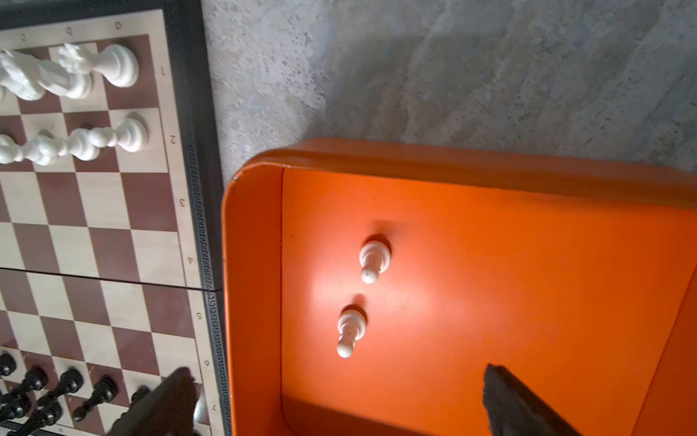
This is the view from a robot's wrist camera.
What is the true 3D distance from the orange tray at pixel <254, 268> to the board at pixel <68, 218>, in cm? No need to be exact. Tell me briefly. The distance is about 13cm.
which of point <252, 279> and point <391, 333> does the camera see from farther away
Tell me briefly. I'd go with point <391, 333>.
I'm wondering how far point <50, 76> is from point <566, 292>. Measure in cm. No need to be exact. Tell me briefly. Best guess: 26cm.
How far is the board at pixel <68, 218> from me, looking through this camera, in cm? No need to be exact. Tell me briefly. It's roughly 18cm from the lens.
